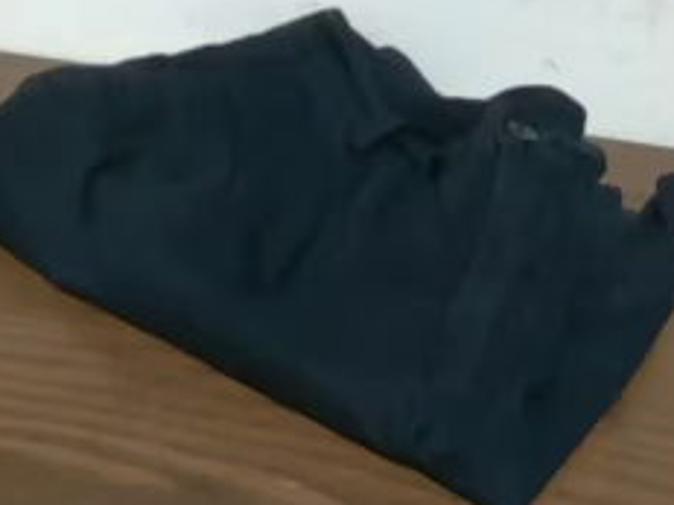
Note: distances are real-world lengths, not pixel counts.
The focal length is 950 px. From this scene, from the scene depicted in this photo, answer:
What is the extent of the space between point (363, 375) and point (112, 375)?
102 millimetres

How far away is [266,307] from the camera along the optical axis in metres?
0.375

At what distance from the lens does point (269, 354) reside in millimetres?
356

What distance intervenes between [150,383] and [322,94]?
0.668 feet

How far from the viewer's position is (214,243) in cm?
40.4

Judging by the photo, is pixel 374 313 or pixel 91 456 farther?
pixel 374 313

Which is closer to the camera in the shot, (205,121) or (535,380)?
(535,380)

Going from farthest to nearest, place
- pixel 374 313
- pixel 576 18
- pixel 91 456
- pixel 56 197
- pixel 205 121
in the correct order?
pixel 576 18
pixel 205 121
pixel 56 197
pixel 374 313
pixel 91 456

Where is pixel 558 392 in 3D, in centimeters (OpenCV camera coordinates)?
(8.6, 5.4, 35.9)

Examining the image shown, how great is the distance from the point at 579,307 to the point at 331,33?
0.773 ft

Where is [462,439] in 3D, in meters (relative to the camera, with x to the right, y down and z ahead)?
(0.044, 0.065, 0.327)

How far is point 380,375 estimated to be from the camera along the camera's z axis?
1.130 ft

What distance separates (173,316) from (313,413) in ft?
0.228

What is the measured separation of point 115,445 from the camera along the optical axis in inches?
13.59

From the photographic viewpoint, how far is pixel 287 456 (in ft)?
1.130

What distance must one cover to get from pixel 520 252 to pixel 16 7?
1.295 feet

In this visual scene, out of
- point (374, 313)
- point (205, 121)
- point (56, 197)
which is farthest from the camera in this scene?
point (205, 121)

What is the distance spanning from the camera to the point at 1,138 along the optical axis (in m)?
0.444

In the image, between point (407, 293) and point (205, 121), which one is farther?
point (205, 121)

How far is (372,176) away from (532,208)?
0.097 m

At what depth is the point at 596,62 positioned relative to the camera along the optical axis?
1.894 ft

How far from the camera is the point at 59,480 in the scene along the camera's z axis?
1.080ft

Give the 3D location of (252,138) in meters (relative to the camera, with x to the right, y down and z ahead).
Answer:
(-0.040, -0.056, 0.478)
